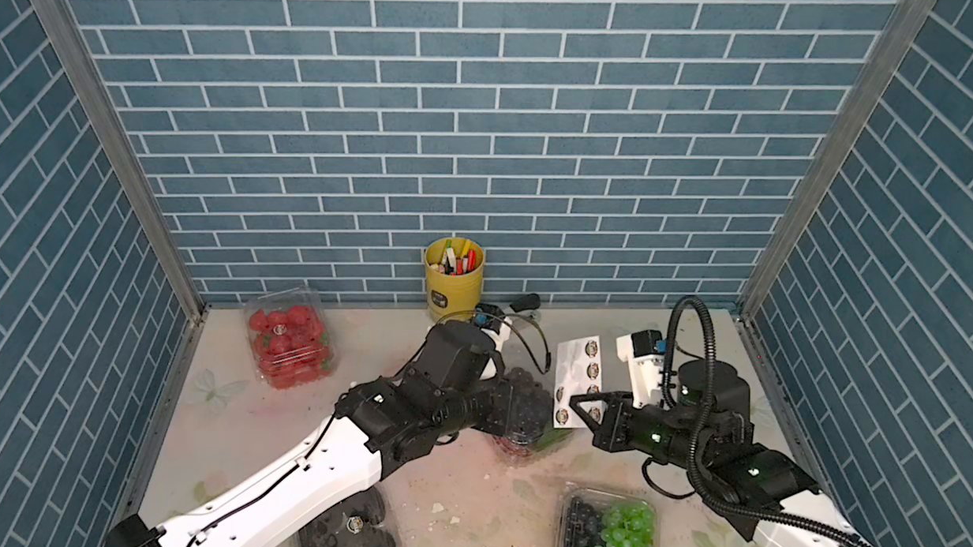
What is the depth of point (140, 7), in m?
0.825
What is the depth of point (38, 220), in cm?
79.7
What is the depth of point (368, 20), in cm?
83.8
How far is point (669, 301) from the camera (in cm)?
127.5
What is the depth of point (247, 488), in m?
0.470
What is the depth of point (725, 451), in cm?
59.2
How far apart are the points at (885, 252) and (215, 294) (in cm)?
122.6
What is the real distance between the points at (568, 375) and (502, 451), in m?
0.271
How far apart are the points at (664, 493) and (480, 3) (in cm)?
70.4
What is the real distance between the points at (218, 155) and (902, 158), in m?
1.077
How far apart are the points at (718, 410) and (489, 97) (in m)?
0.619
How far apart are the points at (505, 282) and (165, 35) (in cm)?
72.8
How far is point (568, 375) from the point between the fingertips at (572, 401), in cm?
3.6
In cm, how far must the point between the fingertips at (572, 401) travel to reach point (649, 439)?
13.5
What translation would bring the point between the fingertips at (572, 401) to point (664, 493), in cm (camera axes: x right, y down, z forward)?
7.8, 9.5, -12.1
